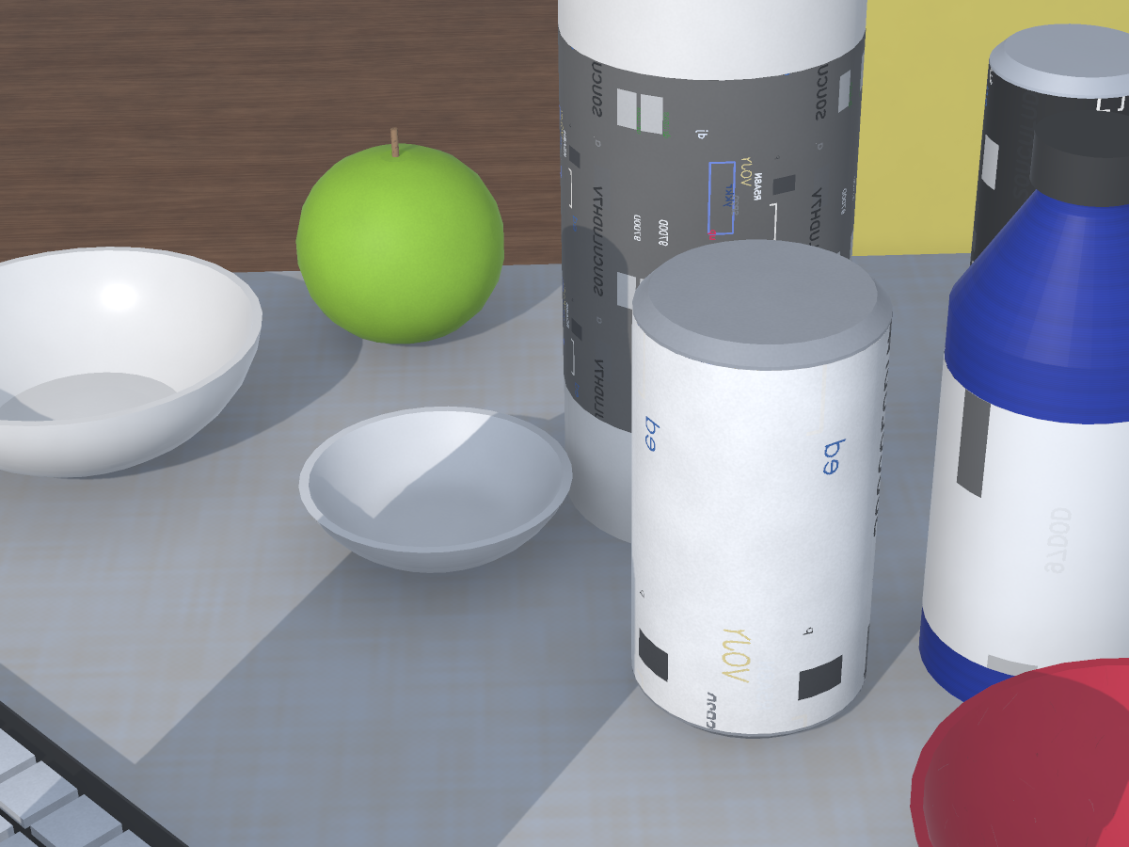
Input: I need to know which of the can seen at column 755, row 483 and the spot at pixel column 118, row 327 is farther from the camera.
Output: spot at pixel column 118, row 327
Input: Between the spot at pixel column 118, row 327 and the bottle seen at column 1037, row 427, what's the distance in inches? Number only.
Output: 14.0
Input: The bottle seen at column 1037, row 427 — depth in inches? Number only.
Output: 21.2
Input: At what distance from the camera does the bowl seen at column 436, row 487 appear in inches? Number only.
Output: 26.9
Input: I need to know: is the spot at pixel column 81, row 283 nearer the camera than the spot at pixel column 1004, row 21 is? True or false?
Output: true
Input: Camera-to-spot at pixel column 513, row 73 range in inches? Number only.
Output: 119.9
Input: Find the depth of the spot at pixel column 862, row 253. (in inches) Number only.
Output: 98.3
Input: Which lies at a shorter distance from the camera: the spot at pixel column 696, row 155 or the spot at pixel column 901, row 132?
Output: spot at pixel column 696, row 155
